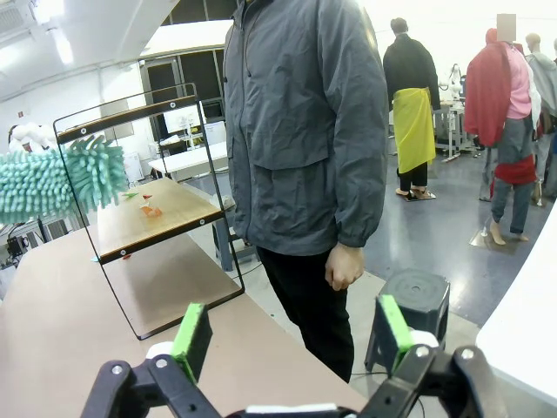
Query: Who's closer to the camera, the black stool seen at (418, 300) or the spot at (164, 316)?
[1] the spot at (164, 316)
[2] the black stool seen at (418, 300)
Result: [1]
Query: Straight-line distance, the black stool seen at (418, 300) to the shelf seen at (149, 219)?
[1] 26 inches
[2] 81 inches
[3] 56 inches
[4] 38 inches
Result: [4]
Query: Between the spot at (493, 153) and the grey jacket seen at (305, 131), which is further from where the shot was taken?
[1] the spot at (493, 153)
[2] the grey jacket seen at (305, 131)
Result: [1]
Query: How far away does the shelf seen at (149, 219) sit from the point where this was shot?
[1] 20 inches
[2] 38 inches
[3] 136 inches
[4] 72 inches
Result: [1]
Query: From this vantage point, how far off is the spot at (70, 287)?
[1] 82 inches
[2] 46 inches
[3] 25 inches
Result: [3]
